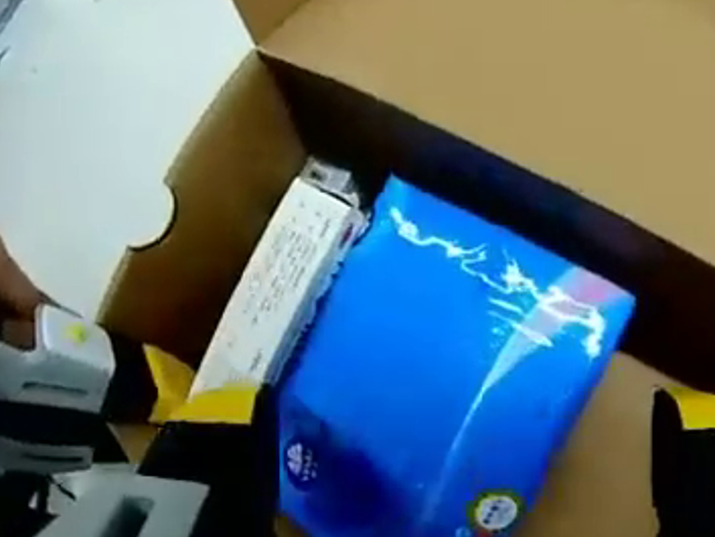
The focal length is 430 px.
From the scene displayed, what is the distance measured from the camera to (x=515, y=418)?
0.390ft

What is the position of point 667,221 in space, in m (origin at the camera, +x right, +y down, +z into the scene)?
(0.079, -0.010, 0.088)

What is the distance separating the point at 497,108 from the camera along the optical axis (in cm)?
11.2

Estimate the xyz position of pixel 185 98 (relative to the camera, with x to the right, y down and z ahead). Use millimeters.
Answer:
(-142, -126, 300)

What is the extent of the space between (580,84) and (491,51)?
1.22 inches

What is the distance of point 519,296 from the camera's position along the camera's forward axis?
4.97 inches

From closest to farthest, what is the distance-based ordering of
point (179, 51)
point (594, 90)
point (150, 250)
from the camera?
point (594, 90)
point (150, 250)
point (179, 51)

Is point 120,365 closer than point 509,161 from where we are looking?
No

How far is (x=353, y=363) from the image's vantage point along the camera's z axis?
0.143 metres

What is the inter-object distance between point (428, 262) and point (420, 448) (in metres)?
0.062

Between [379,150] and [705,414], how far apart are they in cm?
13.9

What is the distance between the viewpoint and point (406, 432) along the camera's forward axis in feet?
0.426

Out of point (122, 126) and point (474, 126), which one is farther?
point (122, 126)

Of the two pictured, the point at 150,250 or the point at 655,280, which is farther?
the point at 150,250

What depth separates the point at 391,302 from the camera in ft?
0.468

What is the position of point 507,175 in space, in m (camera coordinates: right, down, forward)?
(0.042, -0.026, 0.114)

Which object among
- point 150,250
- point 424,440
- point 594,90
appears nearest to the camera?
point 594,90

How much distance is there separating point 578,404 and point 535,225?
60 millimetres

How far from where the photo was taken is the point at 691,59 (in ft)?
0.321

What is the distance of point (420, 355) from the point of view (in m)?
0.134

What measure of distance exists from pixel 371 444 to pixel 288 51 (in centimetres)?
13.9

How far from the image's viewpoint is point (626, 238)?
3.91 inches

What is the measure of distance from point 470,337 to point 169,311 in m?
0.129
